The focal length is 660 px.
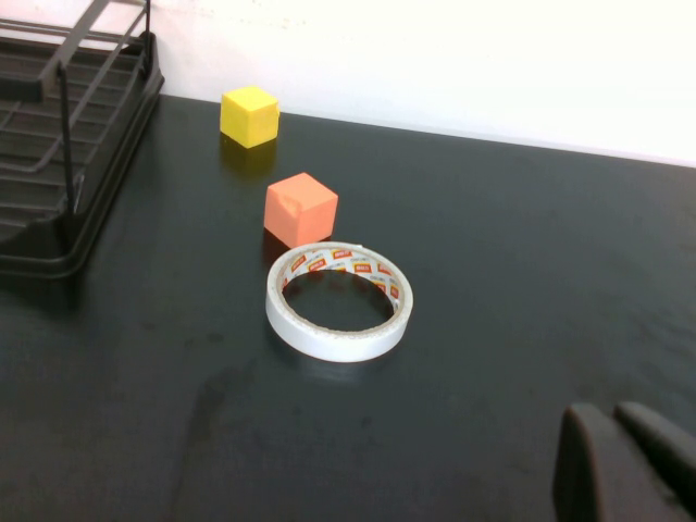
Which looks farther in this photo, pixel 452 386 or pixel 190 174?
pixel 190 174

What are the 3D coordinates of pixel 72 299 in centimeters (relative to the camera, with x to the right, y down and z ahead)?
(-16.2, 1.4, 39.3)

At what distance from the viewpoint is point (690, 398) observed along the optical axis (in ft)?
1.364

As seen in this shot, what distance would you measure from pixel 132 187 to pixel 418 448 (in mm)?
283

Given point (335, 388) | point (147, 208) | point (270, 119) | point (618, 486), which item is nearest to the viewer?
point (618, 486)

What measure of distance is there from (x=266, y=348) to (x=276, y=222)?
10.9 centimetres

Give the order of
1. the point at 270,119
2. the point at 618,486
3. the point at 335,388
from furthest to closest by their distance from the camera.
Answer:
the point at 270,119 > the point at 335,388 > the point at 618,486

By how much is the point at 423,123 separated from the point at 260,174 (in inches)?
7.63

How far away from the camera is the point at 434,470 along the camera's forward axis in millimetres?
344

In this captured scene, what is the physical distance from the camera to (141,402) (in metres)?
0.346

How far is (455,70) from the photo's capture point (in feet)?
1.987

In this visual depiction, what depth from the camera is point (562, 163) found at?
0.625 metres

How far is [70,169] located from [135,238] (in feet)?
0.215

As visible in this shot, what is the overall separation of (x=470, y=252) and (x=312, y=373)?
7.00 inches

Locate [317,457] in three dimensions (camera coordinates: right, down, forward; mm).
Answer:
(-15, 93, 339)

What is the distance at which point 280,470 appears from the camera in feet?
1.080

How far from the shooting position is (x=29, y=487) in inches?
11.91

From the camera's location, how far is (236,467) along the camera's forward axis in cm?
32.7

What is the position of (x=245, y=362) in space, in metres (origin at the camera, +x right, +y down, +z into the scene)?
(-0.058, 0.050, 0.378)

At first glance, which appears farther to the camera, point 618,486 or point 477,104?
point 477,104

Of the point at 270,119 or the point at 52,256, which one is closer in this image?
the point at 52,256

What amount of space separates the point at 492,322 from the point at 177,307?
20.3 centimetres

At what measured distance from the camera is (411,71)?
23.84 inches
